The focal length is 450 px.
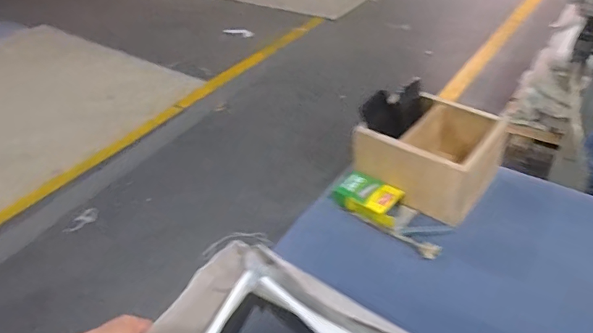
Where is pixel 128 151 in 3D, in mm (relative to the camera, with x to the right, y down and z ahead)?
(-889, -80, 2372)

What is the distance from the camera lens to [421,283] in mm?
723

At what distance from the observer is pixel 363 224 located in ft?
2.718

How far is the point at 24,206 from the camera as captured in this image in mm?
2060

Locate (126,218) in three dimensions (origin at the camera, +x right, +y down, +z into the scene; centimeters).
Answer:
(-76.4, 23.4, 200.9)

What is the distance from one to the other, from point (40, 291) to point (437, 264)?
5.709ft

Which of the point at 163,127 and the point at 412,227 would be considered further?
the point at 163,127

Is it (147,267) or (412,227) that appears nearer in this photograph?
(412,227)

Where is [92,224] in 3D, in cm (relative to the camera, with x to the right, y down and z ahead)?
(-90.3, 25.9, 198.5)

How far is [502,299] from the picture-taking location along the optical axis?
2.152ft

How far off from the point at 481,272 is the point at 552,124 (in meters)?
1.623

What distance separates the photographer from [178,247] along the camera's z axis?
6.425ft

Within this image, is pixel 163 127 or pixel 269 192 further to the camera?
pixel 163 127

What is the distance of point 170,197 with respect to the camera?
208.0cm

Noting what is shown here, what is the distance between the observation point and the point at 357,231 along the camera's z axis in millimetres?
823

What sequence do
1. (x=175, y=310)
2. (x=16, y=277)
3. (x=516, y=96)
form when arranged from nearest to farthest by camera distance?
(x=175, y=310), (x=16, y=277), (x=516, y=96)

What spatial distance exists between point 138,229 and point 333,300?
5.211 feet

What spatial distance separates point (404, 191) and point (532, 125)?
1566 mm

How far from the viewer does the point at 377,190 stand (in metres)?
0.839

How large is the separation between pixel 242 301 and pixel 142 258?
4.752ft

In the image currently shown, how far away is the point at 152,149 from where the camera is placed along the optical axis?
7.695 ft

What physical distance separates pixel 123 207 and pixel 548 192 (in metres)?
1.748

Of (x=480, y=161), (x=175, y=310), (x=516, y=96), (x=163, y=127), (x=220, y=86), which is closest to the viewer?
(x=175, y=310)
